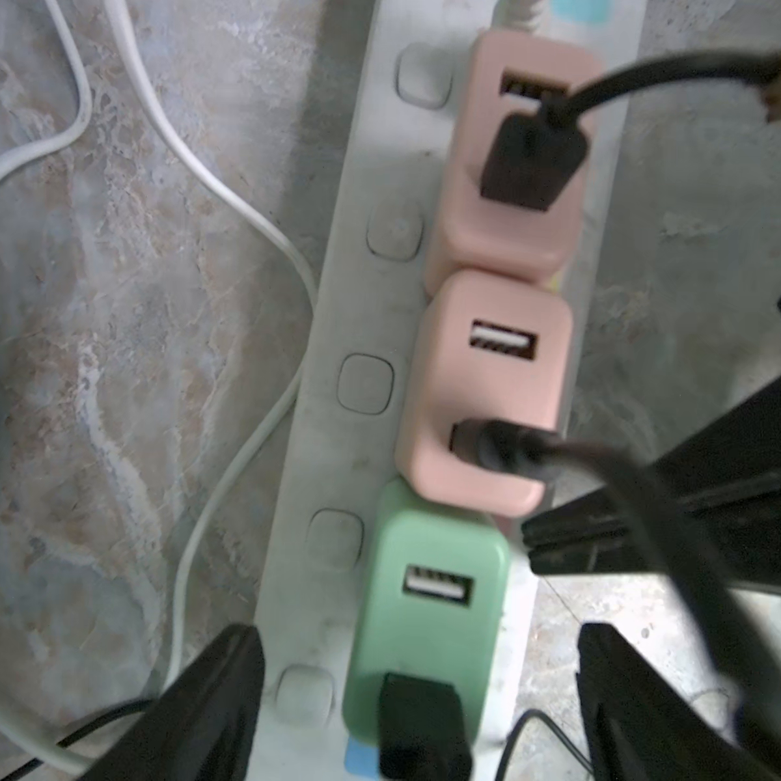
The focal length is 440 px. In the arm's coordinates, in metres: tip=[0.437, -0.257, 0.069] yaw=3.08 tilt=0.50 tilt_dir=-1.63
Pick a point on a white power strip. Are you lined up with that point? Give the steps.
White power strip: at (371, 297)
Where the gripper would land: (419, 644)
Gap right in the picture ≈ -0.013 m
Gap up in the picture ≈ 0.078 m
Picture right, in the arm's axes = (cos(yaw), sin(yaw)) = (cos(3.08), sin(3.08)) = (-0.998, 0.062)
Picture up, in the arm's axes = (-sin(yaw), cos(yaw)) = (-0.062, -0.998)
Move = gap right · picture right + gap up · picture up = -0.013 · (-0.998, 0.062) + 0.078 · (-0.062, -0.998) = (0.008, -0.079) m
New position = tip + move = (0.437, -0.257) + (0.008, -0.079) = (0.445, -0.336) m
Distance to move = √(0.008² + (-0.079)²) = 0.079 m
Lined up (within 0.02 m)? 0.079 ≥ 0.02, so no
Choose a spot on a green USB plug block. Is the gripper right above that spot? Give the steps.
Green USB plug block: at (428, 625)
Where the gripper would land: (419, 644)
Gap right in the picture ≈ 0.002 m
Gap up in the picture ≈ 0.012 m
Picture right, in the arm's axes = (cos(yaw), sin(yaw)) = (cos(3.08), sin(3.08)) = (-0.998, 0.062)
Picture up, in the arm's axes = (-sin(yaw), cos(yaw)) = (-0.062, -0.998)
Move = gap right · picture right + gap up · picture up = 0.002 · (-0.998, 0.062) + 0.012 · (-0.062, -0.998) = (-0.003, -0.012) m
New position = tip + move = (0.437, -0.257) + (-0.003, -0.012) = (0.434, -0.269) m
Distance to move = √((-0.003)² + (-0.012)²) = 0.012 m
Lined up (within 0.02 m)? 0.012 < 0.02, so yes
